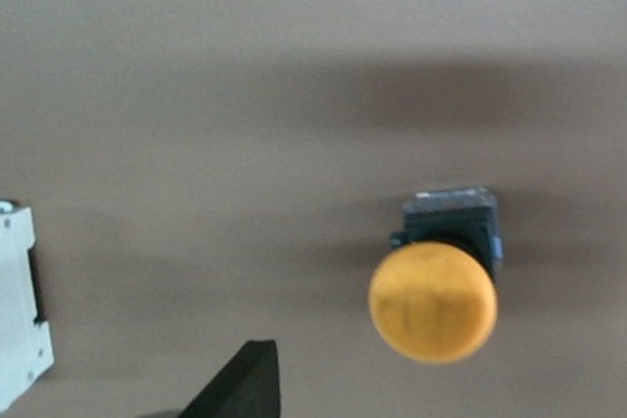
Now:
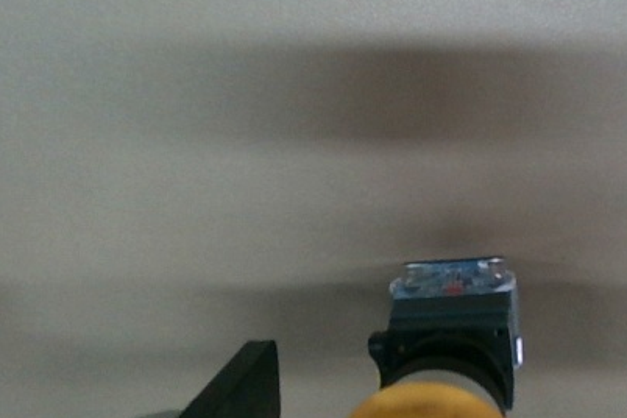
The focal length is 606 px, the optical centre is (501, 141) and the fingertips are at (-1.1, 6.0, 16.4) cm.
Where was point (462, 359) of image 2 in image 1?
[454, 239]
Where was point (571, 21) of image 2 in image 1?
[530, 8]
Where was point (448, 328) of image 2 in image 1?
[445, 227]
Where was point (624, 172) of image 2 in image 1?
[576, 123]
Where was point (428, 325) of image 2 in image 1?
[431, 227]
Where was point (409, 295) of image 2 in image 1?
[417, 211]
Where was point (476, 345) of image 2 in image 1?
[465, 235]
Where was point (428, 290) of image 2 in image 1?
[431, 208]
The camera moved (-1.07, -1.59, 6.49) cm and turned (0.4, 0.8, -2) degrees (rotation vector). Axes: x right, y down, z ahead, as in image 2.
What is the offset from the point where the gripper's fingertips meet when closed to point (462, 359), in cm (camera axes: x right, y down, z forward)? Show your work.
Match in image 1: (454, 239)
Lens distortion: small
Corrected for the turn = (454, 239) rotated by (-0.4, -0.8, 2) degrees = (442, 242)
Shift in y = 242 - 359 = -117 px
Pixels from centre = 242 - 141 = 101 px
Depth = (focal length * move down - pixels from centre * move ahead) / shift = (606 * (-1.59) - 101 * 6.49) / (-117) = (-963.54 - 655.49) / (-117) = -1619.03 / (-117) = 13.8 cm
Right of the camera = (x - centre x) * depth / focal length = (462 - 501) * 13.8 / 606 = -0.9 cm
Down from the camera = (y - centre y) * depth / focal length = (359 - 141) * 13.8 / 606 = 5.0 cm
From the fingertips = (right, down, depth) - fingertips = (-0.9, 5.0, 13.8) - (-1.1, 6.0, 16.4) = (0.2, -1.0, -2.6) cm
Between the fingers? maybe
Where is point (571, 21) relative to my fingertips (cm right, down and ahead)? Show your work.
Match in image 1: (530, 8)
Lens distortion: small
Corrected for the turn = (530, 8) rotated by (-0.4, -0.8, 2) degrees = (526, 13)
Shift in x = 526 - 571 = -45 px
Pixels from centre = 526 - 501 = 25 px
Depth = (focal length * move right - pixels from centre * move ahead) / shift = (606 * (-1.07) - 25 * 6.49) / (-45) = (-648.42 - 162.25) / (-45) = -810.67 / (-45) = 18.0 cm
Right of the camera = (x - centre x) * depth / focal length = (571 - 501) * 18.0 / 606 = 2.1 cm
Down from the camera = (y - centre y) * depth / focal length = (21 - 141) * 18.0 / 606 = -3.6 cm
From the fingertips = (right, down, depth) - fingertips = (2.1, -3.6, 18.0) - (-1.1, 6.0, 16.4) = (3.2, -9.6, 1.6) cm
Between the fingers? no
